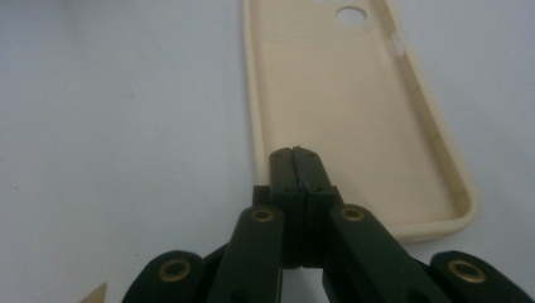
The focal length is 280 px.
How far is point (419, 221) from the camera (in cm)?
9.2
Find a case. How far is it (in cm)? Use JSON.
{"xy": [342, 102], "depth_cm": 13.9}
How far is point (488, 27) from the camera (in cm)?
15.8
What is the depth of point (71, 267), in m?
0.111
